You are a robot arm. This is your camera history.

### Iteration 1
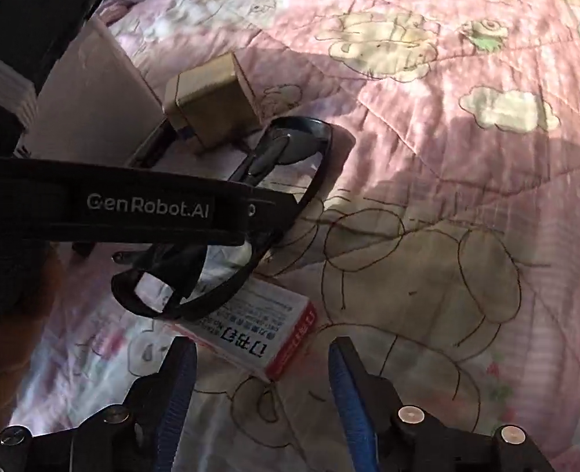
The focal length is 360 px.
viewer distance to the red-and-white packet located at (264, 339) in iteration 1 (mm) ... 140
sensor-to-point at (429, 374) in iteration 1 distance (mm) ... 128

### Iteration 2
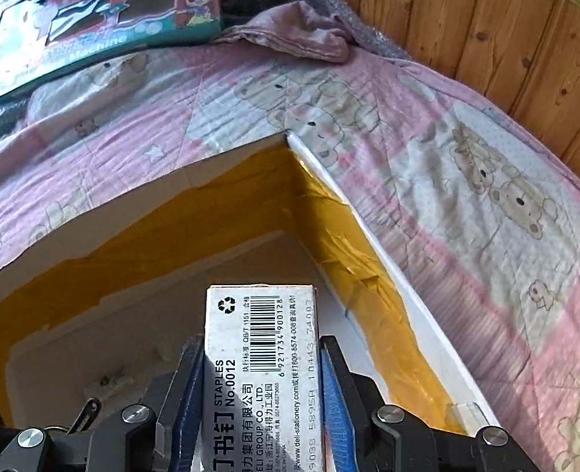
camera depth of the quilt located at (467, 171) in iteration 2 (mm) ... 366
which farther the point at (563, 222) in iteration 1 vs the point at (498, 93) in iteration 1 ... point at (498, 93) in iteration 1
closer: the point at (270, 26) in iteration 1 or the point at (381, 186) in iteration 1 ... point at (381, 186) in iteration 1
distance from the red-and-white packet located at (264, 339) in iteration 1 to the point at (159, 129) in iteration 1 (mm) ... 187
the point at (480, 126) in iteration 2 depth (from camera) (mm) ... 398
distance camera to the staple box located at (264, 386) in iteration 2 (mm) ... 102
